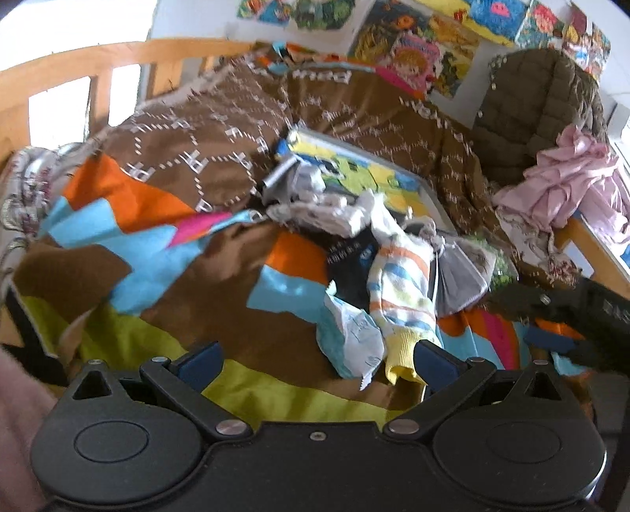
| which farther the spot at pixel <365, 278> or the spot at pixel <284, 355> | The spot at pixel <365, 278> |
| depth reading for the spot at pixel <127, 385> | 7.6 centimeters |
| farther from viewpoint the spot at pixel <470, 97> vs the spot at pixel <219, 266> | The spot at pixel <470, 97> |
| depth diff the spot at pixel <504, 85> - the spot at pixel <405, 344> | 53.5 centimeters |
| Euclidean distance the spot at pixel <405, 344> to the spot at pixel <470, 97> | 138.1 centimeters |
